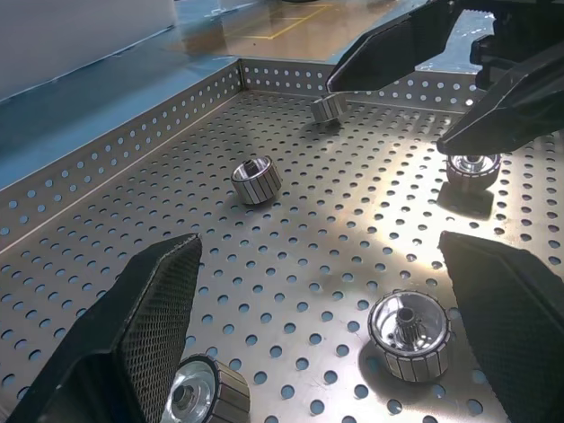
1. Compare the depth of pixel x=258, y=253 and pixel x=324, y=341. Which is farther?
Pixel x=258, y=253
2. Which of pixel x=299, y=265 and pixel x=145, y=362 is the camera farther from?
Pixel x=299, y=265
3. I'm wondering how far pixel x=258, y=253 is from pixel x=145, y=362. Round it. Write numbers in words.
Seventeen centimetres
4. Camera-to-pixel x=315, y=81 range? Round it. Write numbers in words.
Forty-three centimetres
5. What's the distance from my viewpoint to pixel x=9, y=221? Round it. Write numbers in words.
Twenty-eight centimetres
